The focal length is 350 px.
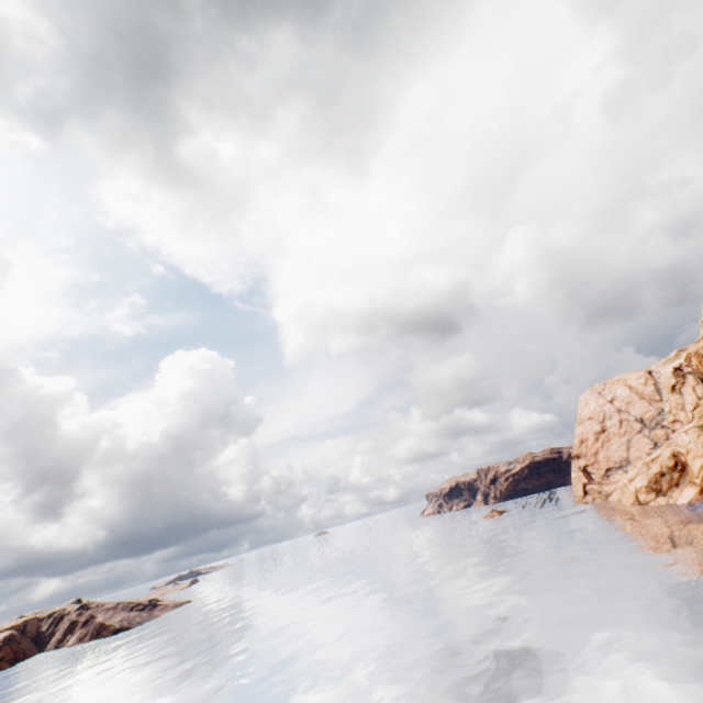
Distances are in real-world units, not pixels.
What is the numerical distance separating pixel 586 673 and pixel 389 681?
14924mm

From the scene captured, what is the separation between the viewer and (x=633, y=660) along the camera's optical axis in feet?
74.5

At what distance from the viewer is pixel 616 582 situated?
3534 centimetres

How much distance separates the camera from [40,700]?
52.7 m

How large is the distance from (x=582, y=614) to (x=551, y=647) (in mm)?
6279

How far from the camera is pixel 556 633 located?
94.6 ft

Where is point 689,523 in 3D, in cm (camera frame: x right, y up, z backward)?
(4561, -2322, -4747)

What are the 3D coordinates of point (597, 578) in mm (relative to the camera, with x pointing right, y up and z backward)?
(26431, -24421, -37844)

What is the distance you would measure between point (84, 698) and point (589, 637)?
63332 mm

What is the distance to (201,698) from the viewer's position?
3650 centimetres

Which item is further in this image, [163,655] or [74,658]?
[74,658]

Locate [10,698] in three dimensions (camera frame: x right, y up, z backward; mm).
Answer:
(-57188, -58109, -58938)

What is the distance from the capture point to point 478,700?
23172 mm

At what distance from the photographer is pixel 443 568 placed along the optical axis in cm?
6191

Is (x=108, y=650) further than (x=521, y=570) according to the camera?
Yes

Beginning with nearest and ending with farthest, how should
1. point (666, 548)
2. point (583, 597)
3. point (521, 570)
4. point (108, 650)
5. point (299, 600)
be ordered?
point (583, 597) < point (666, 548) < point (521, 570) < point (299, 600) < point (108, 650)

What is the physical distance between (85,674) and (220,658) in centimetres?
3310

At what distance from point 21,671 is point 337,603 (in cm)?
8141

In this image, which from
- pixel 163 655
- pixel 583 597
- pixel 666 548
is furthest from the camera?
pixel 163 655

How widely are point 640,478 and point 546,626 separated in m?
55.4

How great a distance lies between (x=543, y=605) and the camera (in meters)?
34.8

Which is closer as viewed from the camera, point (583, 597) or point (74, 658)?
point (583, 597)

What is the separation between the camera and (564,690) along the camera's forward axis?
21766mm
